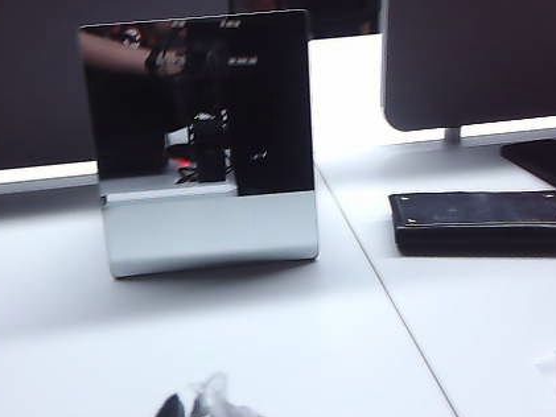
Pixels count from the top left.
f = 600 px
Query: What's the distance to the spot at (229, 50) from the camera position?
Result: The depth is 51.3 centimetres.
Query: How far does the spot at (502, 300) lie from the point of view of this shot?
Result: 52.9 centimetres.
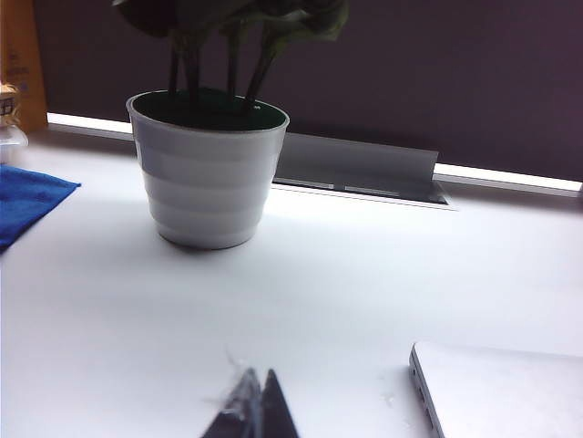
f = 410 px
Query: What's the distance to the spot at (211, 250) from the camera position?
Result: The depth is 44.1 centimetres.
Query: How far does the spot at (5, 401) lie from the point of view of this shot?
Result: 25.7 centimetres.
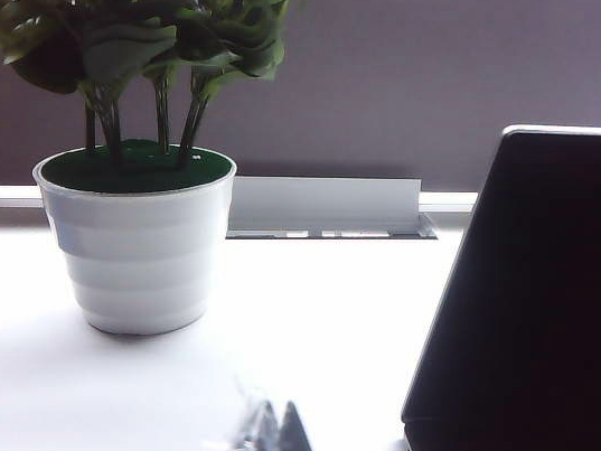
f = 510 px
Query: What's the distance to the spot at (147, 349) from the camera position?
Result: The depth is 42.8 centimetres.
Query: How far does the spot at (425, 308) lie from the point of view of this shot?
Result: 50.6 centimetres.
